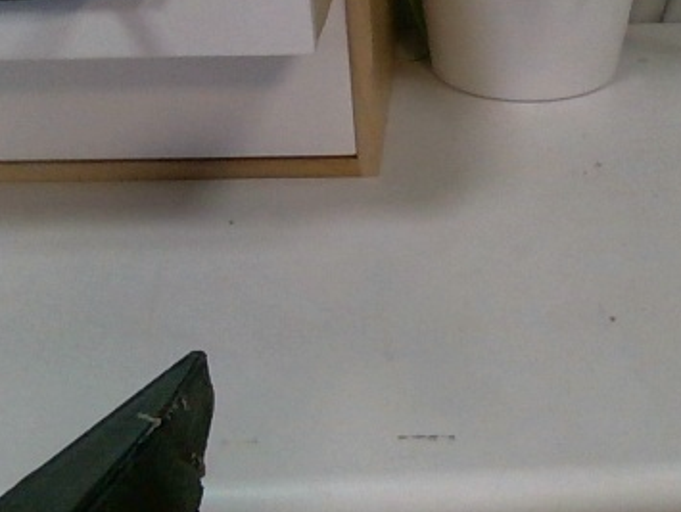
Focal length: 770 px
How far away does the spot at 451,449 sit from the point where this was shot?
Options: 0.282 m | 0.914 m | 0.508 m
0.282 m

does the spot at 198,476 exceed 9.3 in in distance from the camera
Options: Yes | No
No

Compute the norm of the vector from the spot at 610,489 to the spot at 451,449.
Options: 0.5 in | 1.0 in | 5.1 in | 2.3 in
2.3 in

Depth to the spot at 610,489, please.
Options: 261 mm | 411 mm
261 mm

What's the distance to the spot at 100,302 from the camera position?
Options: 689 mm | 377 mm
377 mm

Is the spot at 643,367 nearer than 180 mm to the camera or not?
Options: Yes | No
No

